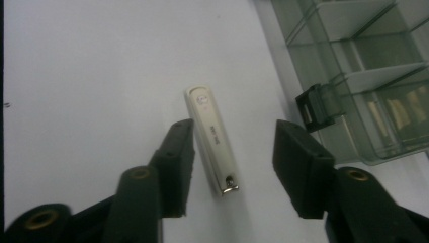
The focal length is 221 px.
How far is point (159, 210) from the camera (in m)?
0.055
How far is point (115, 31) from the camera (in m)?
0.151
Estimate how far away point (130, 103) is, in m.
0.140
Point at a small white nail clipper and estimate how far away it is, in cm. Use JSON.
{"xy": [212, 136], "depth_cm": 13.6}
